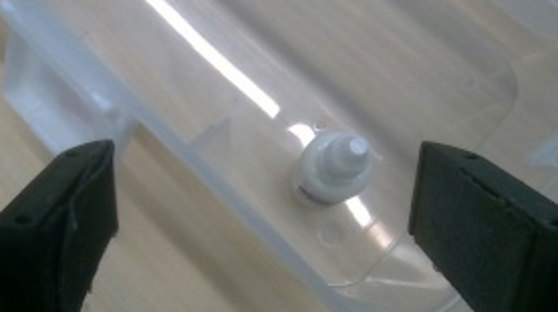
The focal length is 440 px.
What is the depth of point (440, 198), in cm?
9.1
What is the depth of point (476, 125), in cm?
24.9
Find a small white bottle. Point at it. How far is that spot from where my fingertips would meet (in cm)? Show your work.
Where the fingertips would meet: pixel (257, 170), depth ~ 11.2 cm
Small white bottle: pixel (331, 170), depth ~ 17.6 cm
Forward = object depth - fingertip depth = 17.6 - 11.2 = 6.4 cm
Right of the fingertips ~ 3.5 cm
Down from the fingertips ~ 0.5 cm
Distance = sqrt(forward**2 + right**2 + down**2) = sqrt(6.4**2 + 3.5**2 + 0.5**2) = 7.3 cm
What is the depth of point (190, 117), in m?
0.25
